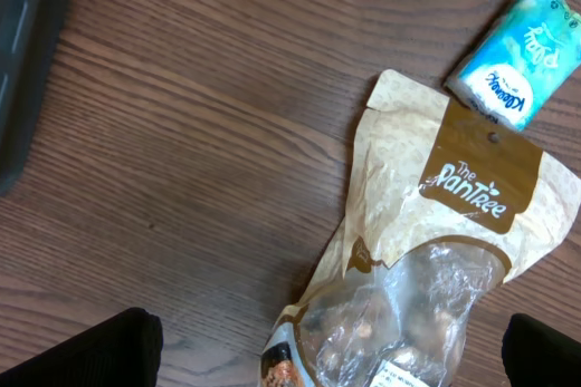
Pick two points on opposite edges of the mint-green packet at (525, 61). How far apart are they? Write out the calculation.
Real size: about 5.1 cm
Endpoints: (490, 31), (556, 88)
Size in the image = sqrt((556 - 490)^2 + (88 - 31)^2) = 87 px
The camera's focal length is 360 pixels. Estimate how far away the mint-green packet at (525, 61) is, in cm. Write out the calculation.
Distance from the camera = focal length * real size / size in the image = 360 * 5.1 / 87 = 21.1 cm
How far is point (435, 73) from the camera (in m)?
0.234
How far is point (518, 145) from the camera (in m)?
0.219
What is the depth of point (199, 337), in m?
0.245
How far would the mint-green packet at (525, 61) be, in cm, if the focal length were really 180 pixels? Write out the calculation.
Distance from the camera = focal length * real size / size in the image = 180 * 5.1 / 87 = 10.6 cm
